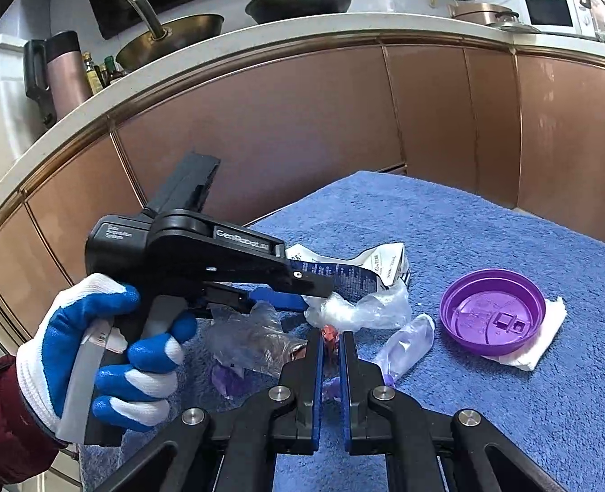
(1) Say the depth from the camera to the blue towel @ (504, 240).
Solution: 250mm
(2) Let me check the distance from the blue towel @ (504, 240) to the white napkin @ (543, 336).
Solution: 146mm
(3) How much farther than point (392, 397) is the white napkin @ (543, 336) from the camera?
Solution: 63mm
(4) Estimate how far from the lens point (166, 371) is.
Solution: 131mm
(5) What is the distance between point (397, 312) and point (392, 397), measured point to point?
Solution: 131mm
